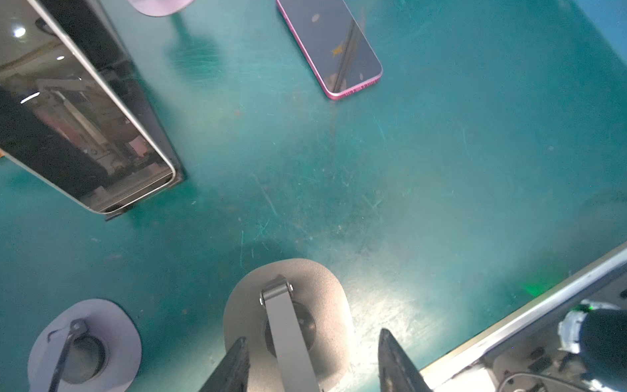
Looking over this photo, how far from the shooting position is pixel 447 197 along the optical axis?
235mm

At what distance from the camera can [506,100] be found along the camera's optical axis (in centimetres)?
27.5

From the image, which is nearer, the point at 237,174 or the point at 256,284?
the point at 256,284

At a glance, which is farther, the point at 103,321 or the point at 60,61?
the point at 103,321

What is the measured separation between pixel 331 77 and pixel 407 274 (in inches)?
8.27

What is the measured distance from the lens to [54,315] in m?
0.18

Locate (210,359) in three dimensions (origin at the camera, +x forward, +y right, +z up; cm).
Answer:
(17.6, -8.8, -12.9)

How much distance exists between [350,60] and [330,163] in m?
0.12

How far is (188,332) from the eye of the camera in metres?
0.18

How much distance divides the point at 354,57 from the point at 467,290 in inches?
10.19

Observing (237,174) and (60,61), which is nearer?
(60,61)

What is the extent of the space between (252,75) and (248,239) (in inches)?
6.71

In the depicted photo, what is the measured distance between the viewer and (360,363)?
0.18 m

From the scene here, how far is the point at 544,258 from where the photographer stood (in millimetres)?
225

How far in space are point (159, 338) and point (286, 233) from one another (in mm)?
136

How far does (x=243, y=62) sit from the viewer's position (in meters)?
0.26

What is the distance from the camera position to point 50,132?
126 mm

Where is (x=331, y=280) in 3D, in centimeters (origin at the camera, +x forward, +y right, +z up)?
(14.6, 1.2, -5.4)

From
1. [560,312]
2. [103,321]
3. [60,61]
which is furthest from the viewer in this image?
[560,312]

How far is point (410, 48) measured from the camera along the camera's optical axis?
0.935 ft

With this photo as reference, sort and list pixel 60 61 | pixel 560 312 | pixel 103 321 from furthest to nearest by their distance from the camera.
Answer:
pixel 560 312 → pixel 103 321 → pixel 60 61

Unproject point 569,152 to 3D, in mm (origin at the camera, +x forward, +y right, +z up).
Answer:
(262, 288, 45)

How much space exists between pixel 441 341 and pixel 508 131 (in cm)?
22.7
